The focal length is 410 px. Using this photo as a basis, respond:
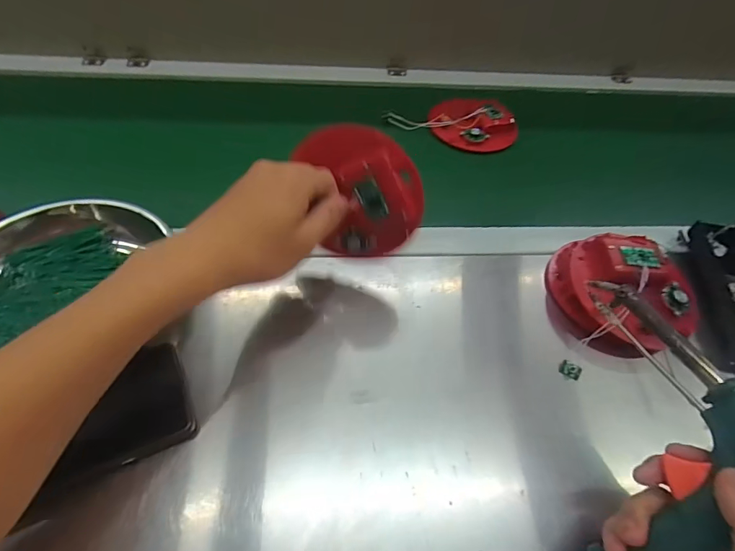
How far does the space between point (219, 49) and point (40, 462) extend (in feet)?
4.456

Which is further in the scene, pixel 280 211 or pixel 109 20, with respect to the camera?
pixel 109 20

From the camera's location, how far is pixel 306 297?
0.490 metres

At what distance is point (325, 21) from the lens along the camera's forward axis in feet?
4.336

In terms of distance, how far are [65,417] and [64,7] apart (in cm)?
120.5

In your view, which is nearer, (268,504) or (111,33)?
(268,504)

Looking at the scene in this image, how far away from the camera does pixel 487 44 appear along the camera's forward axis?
3.922 feet

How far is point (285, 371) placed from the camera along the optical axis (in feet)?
1.558

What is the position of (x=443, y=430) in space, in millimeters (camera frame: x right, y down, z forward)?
(86, 175, 467)

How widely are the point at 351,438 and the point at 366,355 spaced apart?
0.093 m

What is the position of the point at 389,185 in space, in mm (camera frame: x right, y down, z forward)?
(17, -72, 334)

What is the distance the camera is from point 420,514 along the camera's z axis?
1.417 ft

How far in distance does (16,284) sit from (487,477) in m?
0.497

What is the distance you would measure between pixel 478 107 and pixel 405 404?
425mm

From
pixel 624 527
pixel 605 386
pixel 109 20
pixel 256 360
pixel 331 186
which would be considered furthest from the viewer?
pixel 109 20

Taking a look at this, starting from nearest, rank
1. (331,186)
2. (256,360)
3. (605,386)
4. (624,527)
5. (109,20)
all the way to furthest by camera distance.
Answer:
(624,527)
(331,186)
(605,386)
(256,360)
(109,20)

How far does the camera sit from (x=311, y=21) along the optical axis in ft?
4.377

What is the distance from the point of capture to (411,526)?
428 millimetres

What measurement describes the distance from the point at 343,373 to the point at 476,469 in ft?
0.583

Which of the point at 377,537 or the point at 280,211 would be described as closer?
the point at 280,211

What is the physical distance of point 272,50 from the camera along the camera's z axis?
1376 mm

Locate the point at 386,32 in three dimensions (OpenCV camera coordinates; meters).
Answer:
(0.060, -0.756, 1.293)

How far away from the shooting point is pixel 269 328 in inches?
18.70
